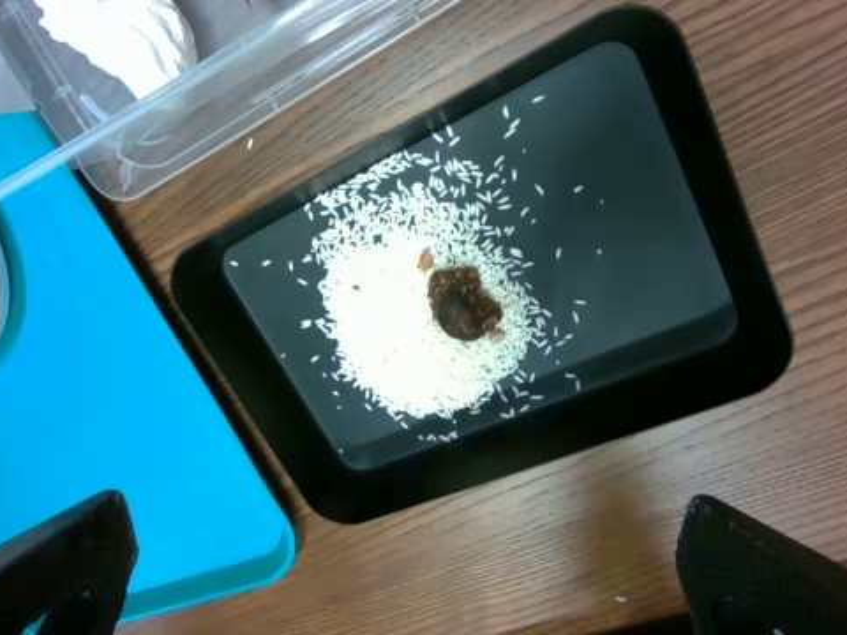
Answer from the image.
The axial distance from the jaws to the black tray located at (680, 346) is 20.2 cm.
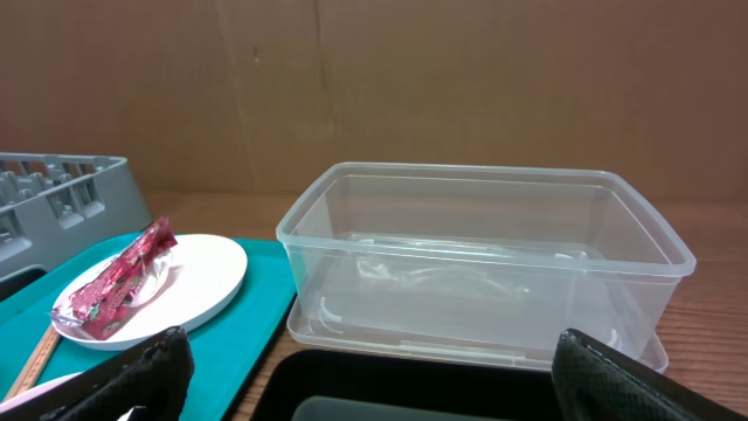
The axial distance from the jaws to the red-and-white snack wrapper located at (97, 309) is 19.9 cm.
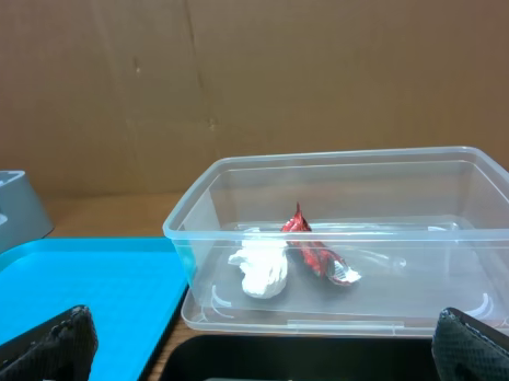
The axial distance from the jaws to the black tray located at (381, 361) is 11.7 cm.
